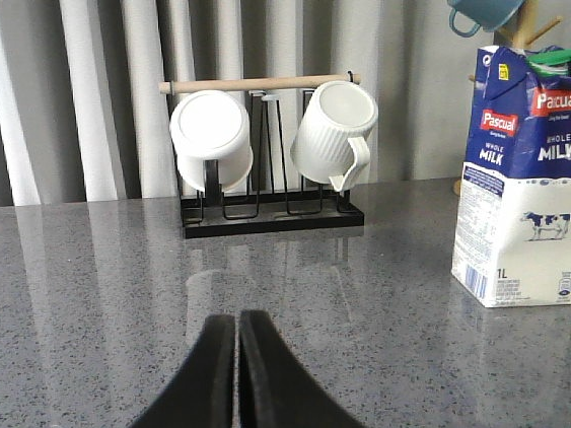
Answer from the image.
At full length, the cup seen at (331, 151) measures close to 12 cm.
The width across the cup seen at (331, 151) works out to 8 cm.
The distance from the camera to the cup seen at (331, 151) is 55 cm.
